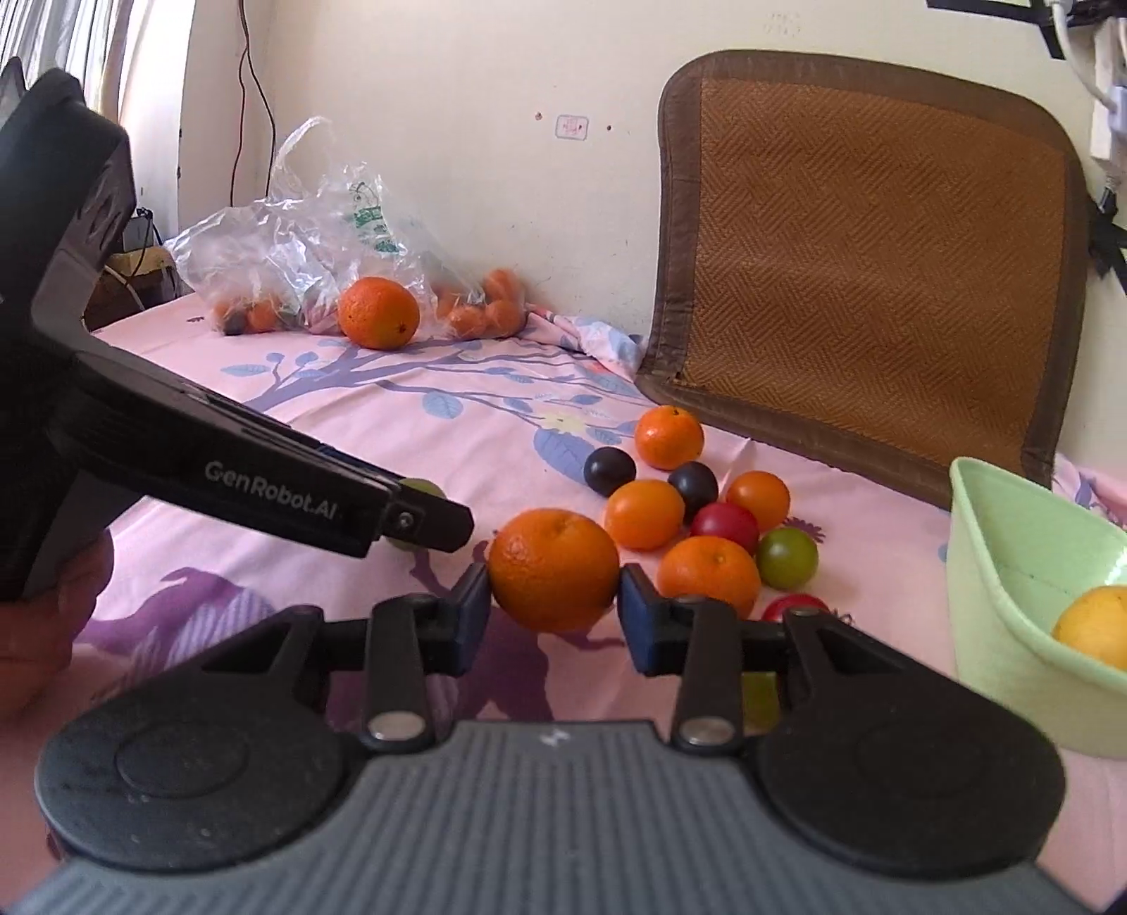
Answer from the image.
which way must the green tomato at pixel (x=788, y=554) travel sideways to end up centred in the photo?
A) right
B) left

B)

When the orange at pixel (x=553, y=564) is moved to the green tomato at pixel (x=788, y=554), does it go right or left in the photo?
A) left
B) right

B)

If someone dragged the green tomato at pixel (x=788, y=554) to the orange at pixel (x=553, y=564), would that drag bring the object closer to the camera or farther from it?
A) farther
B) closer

B)

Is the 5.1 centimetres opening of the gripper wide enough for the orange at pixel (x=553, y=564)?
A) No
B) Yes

B)

